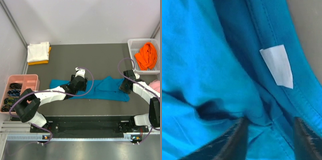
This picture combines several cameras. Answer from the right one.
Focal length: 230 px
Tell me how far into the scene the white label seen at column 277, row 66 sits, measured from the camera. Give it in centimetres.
approx. 14cm
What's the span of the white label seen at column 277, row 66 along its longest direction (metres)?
approx. 0.03m
